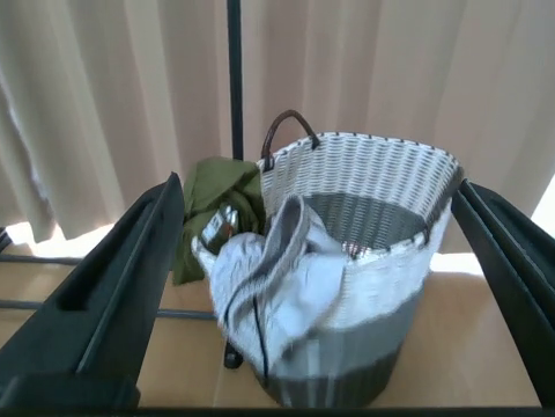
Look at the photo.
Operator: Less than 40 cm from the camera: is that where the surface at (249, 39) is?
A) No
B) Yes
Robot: A)
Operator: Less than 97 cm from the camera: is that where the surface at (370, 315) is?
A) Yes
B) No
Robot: A)
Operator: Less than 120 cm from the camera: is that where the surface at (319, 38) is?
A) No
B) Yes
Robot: B)
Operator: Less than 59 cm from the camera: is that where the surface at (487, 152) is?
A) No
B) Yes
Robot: A)
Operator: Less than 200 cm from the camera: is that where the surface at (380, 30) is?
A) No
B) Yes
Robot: B)
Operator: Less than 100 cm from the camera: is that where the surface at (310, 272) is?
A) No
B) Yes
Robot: B)
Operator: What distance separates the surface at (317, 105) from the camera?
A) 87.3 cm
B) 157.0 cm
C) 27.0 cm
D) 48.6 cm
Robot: A)
